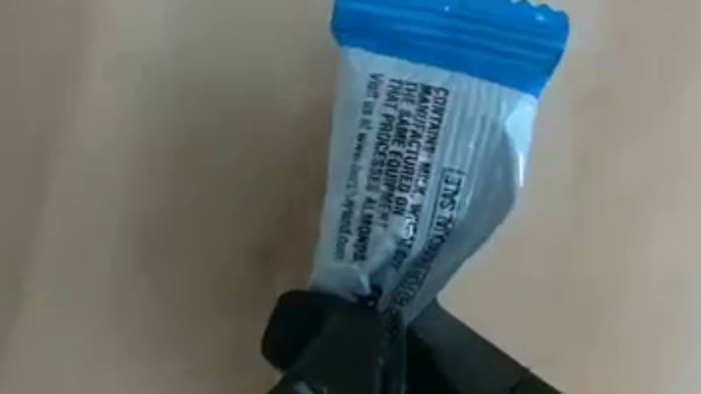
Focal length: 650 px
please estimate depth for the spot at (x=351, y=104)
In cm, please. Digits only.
9.4
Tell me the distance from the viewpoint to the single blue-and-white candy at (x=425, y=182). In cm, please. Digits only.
9.3
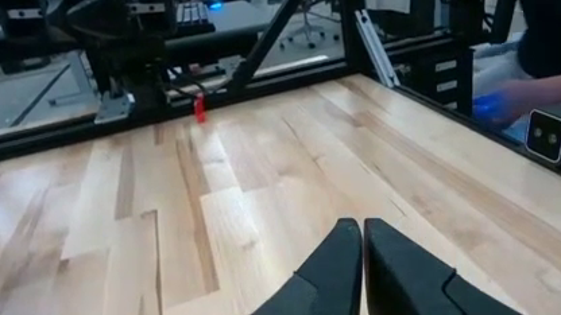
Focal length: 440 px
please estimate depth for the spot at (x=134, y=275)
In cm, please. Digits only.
35.8
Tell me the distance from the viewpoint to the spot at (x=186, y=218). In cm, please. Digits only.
41.7
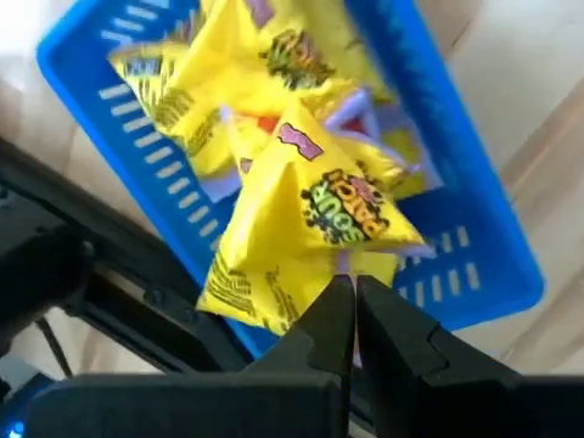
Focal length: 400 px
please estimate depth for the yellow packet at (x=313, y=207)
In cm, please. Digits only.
11.4
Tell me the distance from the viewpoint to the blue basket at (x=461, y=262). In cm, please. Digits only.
13.6
